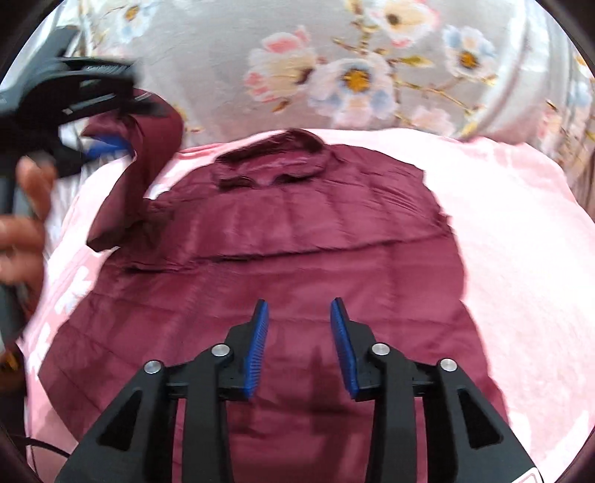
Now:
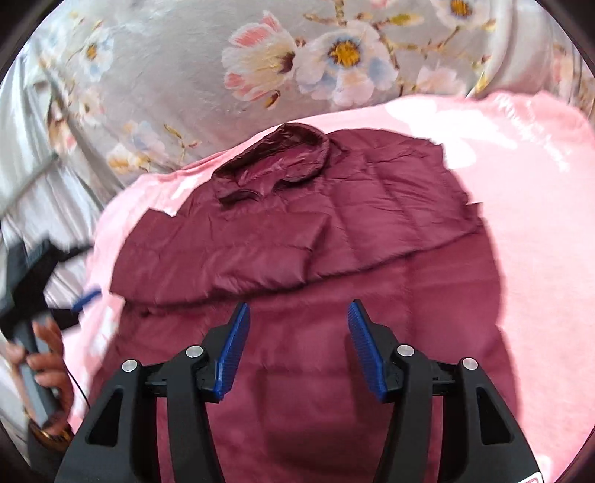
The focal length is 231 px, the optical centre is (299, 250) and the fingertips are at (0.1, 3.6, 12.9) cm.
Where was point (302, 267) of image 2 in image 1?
[299, 241]
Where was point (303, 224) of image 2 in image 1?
[300, 211]
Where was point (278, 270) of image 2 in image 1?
[274, 244]
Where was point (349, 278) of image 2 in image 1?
[340, 253]
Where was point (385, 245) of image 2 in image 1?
[372, 233]
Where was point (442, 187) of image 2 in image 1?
[421, 200]
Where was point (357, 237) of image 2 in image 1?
[348, 226]
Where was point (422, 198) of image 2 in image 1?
[404, 205]
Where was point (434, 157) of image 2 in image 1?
[417, 178]
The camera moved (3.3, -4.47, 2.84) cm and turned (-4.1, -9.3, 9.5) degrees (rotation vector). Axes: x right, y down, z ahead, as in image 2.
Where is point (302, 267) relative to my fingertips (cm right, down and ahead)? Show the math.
Match in image 1: (299, 241)
Lens distortion: small
Corrected for the turn = (299, 241) rotated by (4.1, 9.3, -9.5) degrees = (334, 221)
Disparity in y = 221 - 267 = -46 px
Pixels from centre = 221 - 250 = -29 px
Depth = (focal length × move down - pixels from centre × move ahead) / disparity = (231 × (-4.47) - (-29) × 2.84) / (-46) = (-1032.57 - (-82.36)) / (-46) = -950.21 / (-46) = 20.7 cm
Right of the camera = (x - centre x) × depth / focal length = (302 - 299) × 20.7 / 231 = 0.3 cm
Down from the camera = (y - centre y) × depth / focal length = (267 - 250) × 20.7 / 231 = 1.5 cm
Offset = (right, down, depth) - fingertips = (0.3, 1.5, 20.7) - (0.1, 3.6, 12.9) = (0.2, -2.1, 7.8) cm
Between the fingers? no
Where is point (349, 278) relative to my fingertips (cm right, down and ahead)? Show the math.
Match in image 1: (340, 253)
Lens distortion: small
Corrected for the turn = (340, 253) rotated by (4.1, 9.3, -9.5) degrees = (379, 226)
Disparity in y = 226 - 278 = -52 px
Pixels from centre = 226 - 250 = -24 px
Depth = (focal length × move down - pixels from centre × move ahead) / disparity = (231 × (-4.47) - (-24) × 2.84) / (-52) = (-1032.57 - (-68.16)) / (-52) = -964.41 / (-52) = 18.5 cm
Right of the camera = (x - centre x) × depth / focal length = (349 - 299) × 18.5 / 231 = 4.0 cm
Down from the camera = (y - centre y) × depth / focal length = (278 - 250) × 18.5 / 231 = 2.2 cm
Offset = (right, down, depth) - fingertips = (4.0, 2.2, 18.5) - (0.1, 3.6, 12.9) = (3.9, -1.4, 5.6) cm
Between the fingers? no
